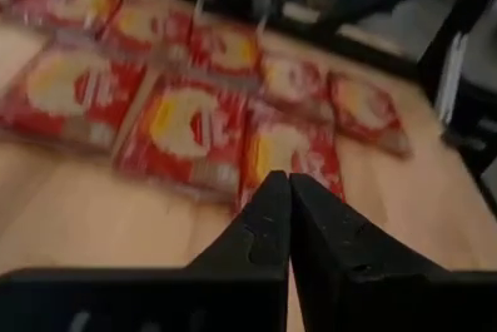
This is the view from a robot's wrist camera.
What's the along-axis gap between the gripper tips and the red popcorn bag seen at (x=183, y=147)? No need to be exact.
roughly 24 cm
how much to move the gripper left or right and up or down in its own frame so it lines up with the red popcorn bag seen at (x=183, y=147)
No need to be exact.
left by 8 cm and down by 9 cm
